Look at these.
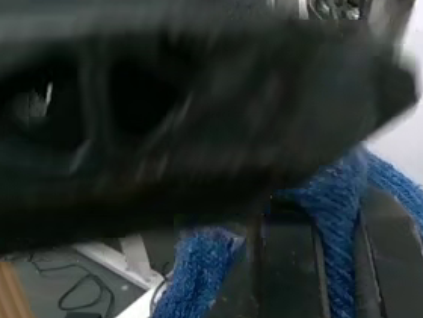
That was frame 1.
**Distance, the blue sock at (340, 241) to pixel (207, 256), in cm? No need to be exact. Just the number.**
3

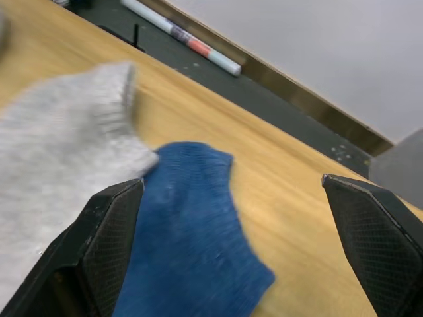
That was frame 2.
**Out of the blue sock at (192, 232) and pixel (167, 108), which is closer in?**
blue sock at (192, 232)

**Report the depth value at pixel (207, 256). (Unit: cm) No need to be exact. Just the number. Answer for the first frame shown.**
10

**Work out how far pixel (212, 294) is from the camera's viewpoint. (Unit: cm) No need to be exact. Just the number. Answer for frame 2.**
14

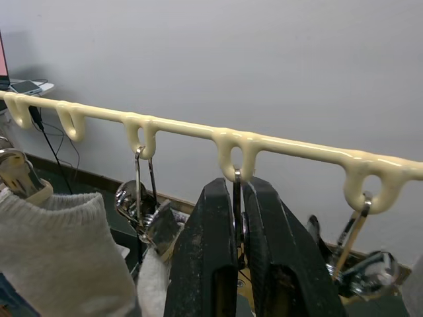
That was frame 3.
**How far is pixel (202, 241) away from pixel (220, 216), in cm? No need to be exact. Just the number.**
1

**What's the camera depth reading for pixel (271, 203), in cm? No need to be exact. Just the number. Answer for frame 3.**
8

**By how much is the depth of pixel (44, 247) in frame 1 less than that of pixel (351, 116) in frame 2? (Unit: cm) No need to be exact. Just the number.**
93

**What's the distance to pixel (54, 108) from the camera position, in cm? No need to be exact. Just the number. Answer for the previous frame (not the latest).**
18

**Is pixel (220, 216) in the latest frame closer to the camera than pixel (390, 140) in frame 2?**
yep

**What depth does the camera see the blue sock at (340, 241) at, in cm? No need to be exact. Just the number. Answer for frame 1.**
8

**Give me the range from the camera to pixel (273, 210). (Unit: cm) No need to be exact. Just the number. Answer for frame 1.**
8

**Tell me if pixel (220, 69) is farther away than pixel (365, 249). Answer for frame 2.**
yep

